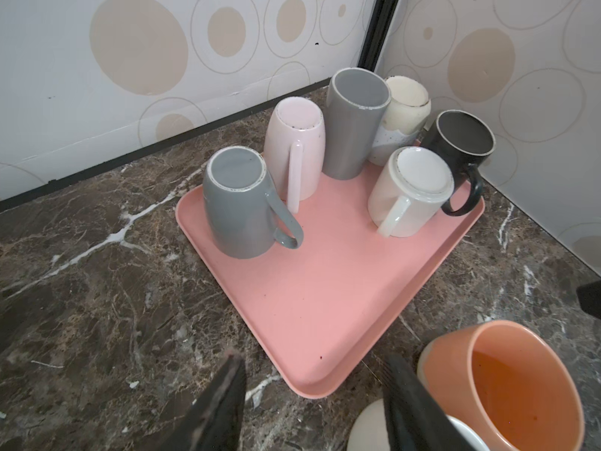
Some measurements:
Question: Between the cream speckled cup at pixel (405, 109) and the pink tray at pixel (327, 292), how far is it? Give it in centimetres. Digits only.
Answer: 24.4

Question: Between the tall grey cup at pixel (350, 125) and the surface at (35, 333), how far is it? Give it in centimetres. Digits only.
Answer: 37.3

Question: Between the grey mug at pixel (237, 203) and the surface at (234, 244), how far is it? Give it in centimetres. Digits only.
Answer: 6.0

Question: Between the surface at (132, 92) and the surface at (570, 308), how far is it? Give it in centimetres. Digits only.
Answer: 63.9

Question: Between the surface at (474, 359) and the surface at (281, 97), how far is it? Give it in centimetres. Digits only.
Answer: 47.7

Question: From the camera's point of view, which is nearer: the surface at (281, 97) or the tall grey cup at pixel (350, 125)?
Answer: tall grey cup at pixel (350, 125)

